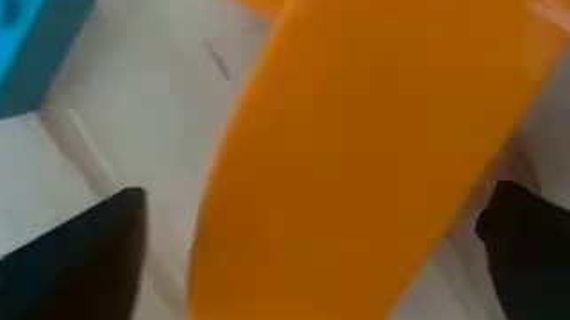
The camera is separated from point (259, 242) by 92 millimetres.
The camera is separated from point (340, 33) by 83 millimetres.
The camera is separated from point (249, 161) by 90 millimetres.
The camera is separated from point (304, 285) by 93 millimetres.
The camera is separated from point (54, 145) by 133 millimetres.
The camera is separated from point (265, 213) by 91 millimetres.
